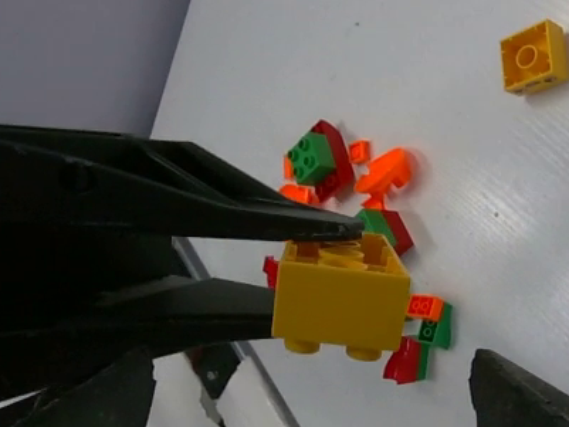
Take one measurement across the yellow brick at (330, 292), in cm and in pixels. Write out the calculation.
Physical span ~ 3.1 cm
Opposite edges: (277, 287), (407, 301)
Span in pixels = sqrt((407 - 277)**2 + (301 - 287)**2) = 131 px
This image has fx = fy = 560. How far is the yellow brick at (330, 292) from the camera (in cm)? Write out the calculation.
Depth = focal length * physical span / span in pixels = 560 * 3.1 / 131 = 13.3 cm
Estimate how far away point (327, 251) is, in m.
0.15
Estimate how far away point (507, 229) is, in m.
0.36
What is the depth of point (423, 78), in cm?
40.9
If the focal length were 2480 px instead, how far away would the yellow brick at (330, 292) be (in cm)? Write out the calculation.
Depth = focal length * physical span / span in pixels = 2480 * 3.1 / 131 = 58.7 cm
